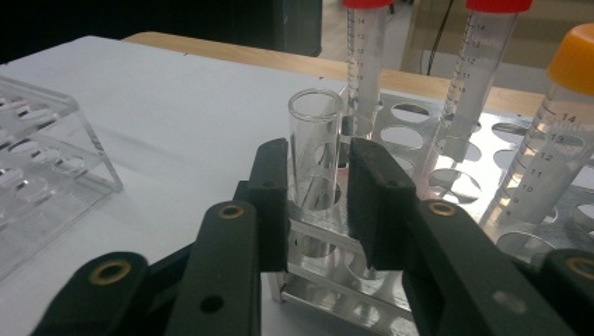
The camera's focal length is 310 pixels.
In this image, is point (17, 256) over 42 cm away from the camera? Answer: No.
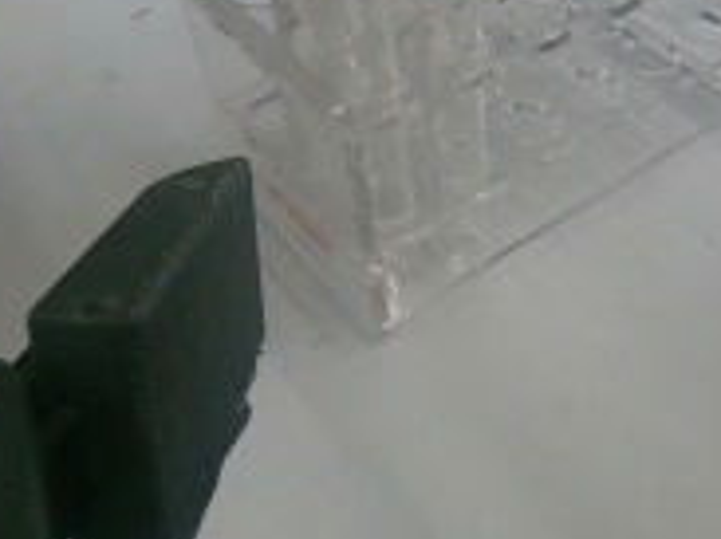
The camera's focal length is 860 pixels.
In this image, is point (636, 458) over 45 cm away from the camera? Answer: No.
